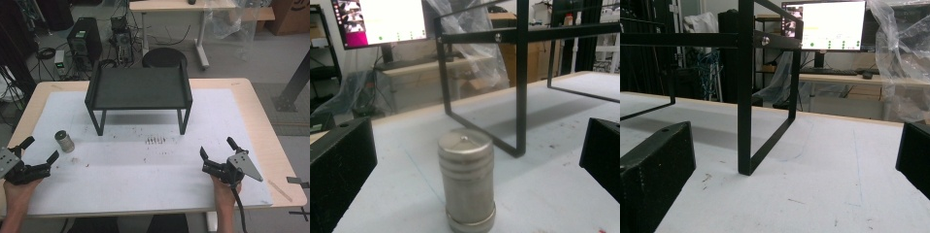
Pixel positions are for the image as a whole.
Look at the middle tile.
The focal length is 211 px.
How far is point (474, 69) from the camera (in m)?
1.429
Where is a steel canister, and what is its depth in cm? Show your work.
Position in the image: (467, 179)
Edges: (443, 181), (492, 179)
Span in the image = √((492 − 443)² + (181 − 179)²) = 49 px
True span ≈ 3.7 cm
Distance = focal length × true span ÷ span in the image = 211 × 3.7 ÷ 49 = 15.9 cm
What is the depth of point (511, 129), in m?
0.344
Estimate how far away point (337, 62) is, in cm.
246.3
